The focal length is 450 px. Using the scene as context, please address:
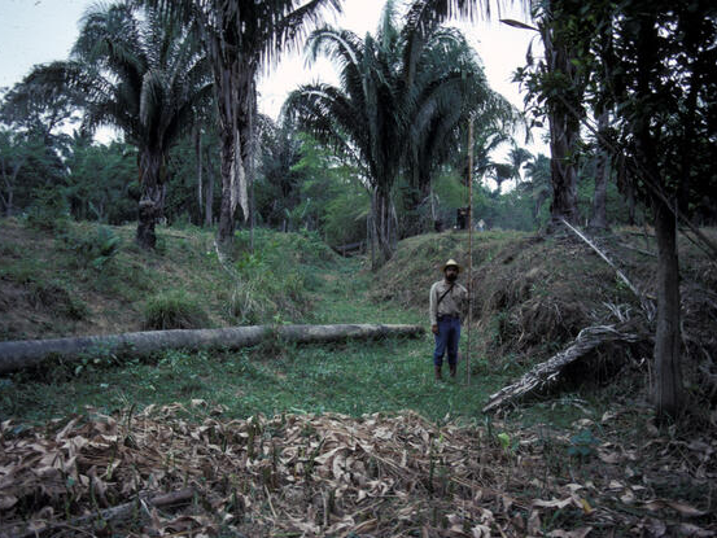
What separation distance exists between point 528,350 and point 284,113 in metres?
10.9

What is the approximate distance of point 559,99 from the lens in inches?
140

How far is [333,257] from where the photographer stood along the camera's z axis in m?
21.0

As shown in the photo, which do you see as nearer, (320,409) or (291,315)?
(320,409)

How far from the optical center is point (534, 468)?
320cm

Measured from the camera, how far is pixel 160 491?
271 cm

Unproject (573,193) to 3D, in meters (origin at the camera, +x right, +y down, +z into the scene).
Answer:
(3.89, -1.36, 8.15)

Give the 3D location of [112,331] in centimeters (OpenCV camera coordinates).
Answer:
(-354, 89, 647)

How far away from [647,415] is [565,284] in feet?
10.0

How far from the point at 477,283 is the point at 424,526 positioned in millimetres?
7286

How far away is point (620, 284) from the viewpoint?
6.07 m

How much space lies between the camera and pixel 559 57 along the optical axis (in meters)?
7.00

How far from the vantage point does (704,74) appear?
2.77m

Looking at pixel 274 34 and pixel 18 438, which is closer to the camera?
pixel 18 438

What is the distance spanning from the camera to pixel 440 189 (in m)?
23.7

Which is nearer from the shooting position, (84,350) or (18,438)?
(18,438)

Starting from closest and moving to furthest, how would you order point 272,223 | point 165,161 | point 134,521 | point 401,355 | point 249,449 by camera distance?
point 134,521, point 249,449, point 401,355, point 165,161, point 272,223

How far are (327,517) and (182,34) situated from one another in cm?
1091

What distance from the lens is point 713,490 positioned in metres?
2.76

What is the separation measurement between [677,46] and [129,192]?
37073 millimetres

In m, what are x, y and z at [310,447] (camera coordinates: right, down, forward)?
(-0.36, 1.36, 3.42)

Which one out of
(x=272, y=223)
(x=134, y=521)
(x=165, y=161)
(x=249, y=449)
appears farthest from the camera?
(x=272, y=223)

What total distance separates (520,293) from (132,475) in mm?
6282
